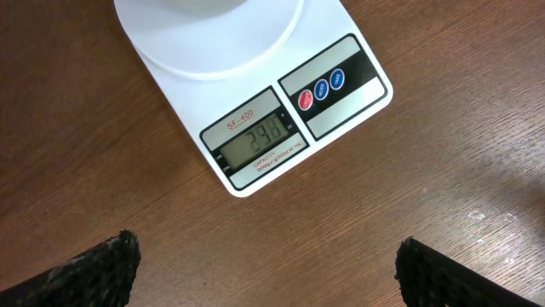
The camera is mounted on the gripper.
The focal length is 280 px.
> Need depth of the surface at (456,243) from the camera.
22.3 cm
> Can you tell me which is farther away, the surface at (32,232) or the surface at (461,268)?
the surface at (32,232)
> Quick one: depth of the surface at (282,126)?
21.3 cm
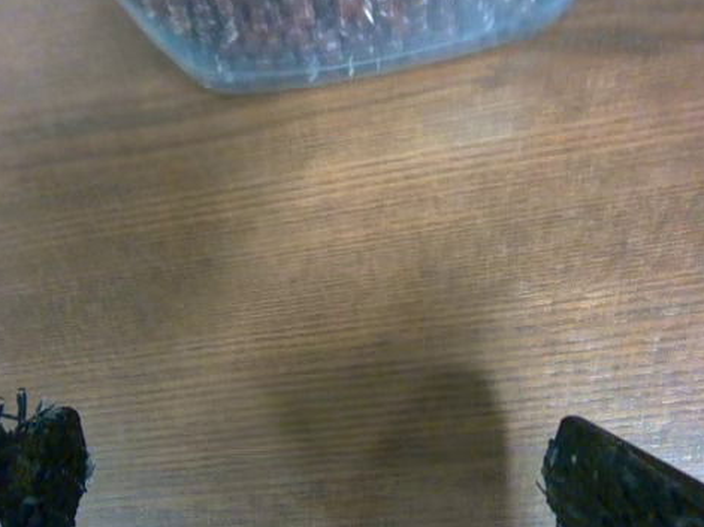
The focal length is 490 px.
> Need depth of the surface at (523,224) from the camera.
13.0 cm
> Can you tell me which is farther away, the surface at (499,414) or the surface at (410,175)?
the surface at (410,175)
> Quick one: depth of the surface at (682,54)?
14.1 cm
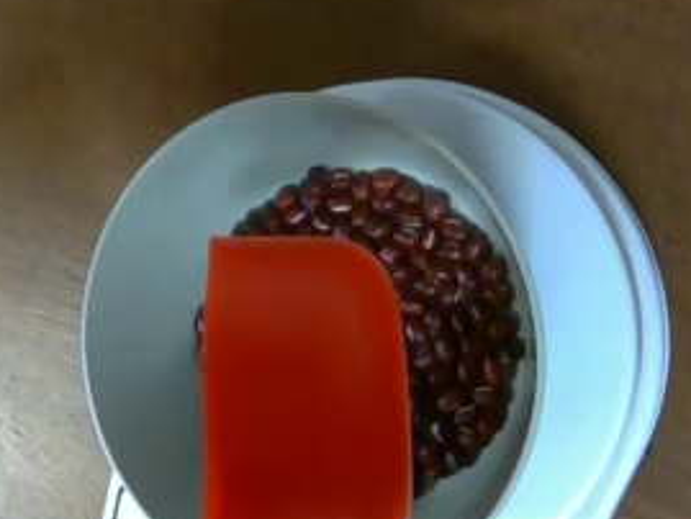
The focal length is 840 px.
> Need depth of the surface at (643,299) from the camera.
22.1 cm
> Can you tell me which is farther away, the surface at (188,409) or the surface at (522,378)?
the surface at (188,409)
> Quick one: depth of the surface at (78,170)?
32.5 cm
